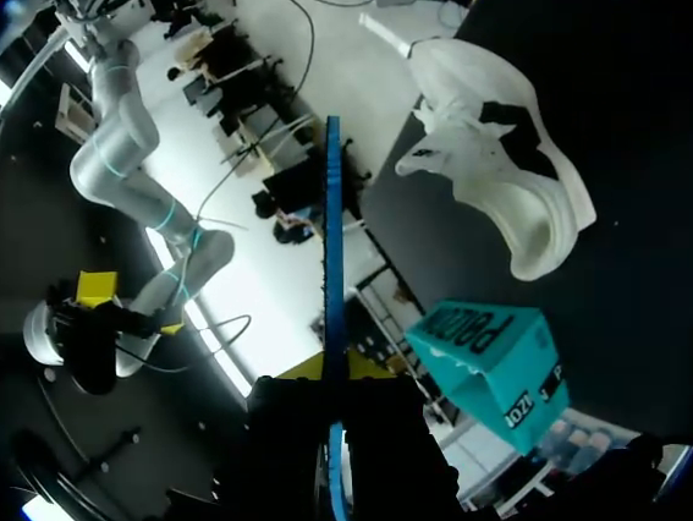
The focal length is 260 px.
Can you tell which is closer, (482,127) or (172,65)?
(482,127)

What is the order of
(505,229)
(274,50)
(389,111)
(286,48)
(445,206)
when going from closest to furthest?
1. (505,229)
2. (445,206)
3. (389,111)
4. (286,48)
5. (274,50)

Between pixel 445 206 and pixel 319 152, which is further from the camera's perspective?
pixel 319 152

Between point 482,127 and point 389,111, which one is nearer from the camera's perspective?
point 482,127

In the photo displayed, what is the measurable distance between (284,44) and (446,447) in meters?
5.170

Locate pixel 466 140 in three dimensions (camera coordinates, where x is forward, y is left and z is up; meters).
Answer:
(0.192, -0.106, 0.105)

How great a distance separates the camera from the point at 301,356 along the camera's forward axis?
3.109m

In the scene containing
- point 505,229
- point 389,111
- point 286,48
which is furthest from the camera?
point 286,48

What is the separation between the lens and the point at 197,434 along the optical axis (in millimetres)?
2119

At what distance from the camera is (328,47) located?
4.953ft

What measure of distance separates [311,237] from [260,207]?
0.946 m

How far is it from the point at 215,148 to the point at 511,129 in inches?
155.20

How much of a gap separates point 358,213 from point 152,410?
3377mm

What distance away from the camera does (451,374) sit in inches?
28.14

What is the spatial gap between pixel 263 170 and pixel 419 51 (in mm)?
3345

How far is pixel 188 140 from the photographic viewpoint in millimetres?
3121

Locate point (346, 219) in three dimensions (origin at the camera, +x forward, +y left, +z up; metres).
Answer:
(3.261, -0.001, 0.520)

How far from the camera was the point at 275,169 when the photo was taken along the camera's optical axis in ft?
8.502

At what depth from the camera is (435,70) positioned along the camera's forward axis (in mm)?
208

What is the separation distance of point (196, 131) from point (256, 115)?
100.3cm

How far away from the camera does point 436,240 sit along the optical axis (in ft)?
1.877

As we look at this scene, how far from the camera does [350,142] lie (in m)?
2.342

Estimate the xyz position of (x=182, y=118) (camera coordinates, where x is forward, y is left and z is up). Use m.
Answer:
(3.105, 2.651, 2.314)
